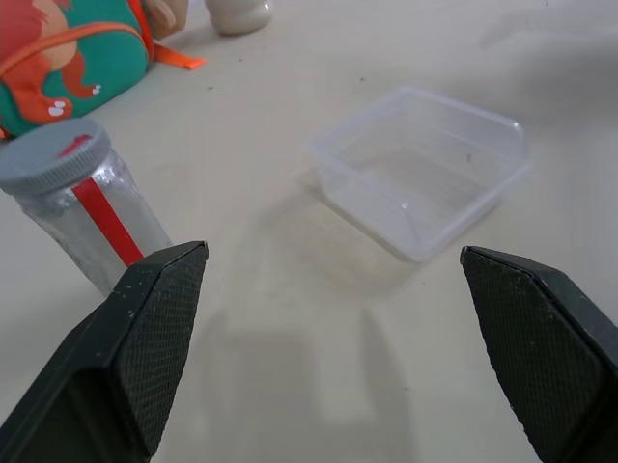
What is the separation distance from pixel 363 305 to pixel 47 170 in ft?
0.52

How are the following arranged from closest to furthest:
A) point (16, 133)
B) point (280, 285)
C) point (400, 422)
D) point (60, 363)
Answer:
1. point (60, 363)
2. point (400, 422)
3. point (280, 285)
4. point (16, 133)

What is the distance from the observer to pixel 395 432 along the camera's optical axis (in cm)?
15.5

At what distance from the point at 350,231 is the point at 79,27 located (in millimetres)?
435

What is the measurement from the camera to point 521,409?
75mm

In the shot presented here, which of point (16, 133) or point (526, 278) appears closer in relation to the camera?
point (526, 278)

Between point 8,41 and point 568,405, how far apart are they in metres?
0.57

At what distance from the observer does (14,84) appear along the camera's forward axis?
1.390 feet

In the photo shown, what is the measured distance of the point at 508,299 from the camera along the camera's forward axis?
0.264ft

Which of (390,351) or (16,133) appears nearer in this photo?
(390,351)

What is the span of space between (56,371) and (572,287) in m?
0.09

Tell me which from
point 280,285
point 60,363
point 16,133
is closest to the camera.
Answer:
point 60,363

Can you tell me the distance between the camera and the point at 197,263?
9.7 cm

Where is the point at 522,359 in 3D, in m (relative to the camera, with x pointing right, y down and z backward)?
(0.041, 0.025, -0.074)

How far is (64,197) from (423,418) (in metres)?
0.17

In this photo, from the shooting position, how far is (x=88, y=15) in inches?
17.99

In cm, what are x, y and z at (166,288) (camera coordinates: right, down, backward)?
(-2.8, 1.1, -7.5)

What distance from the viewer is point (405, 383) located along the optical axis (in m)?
0.17

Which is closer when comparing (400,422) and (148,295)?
(148,295)

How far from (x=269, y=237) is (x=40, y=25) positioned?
0.41 meters

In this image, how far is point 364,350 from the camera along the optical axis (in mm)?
188

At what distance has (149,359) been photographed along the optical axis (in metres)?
0.07

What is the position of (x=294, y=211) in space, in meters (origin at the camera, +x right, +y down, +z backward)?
(-0.012, -0.013, -0.271)
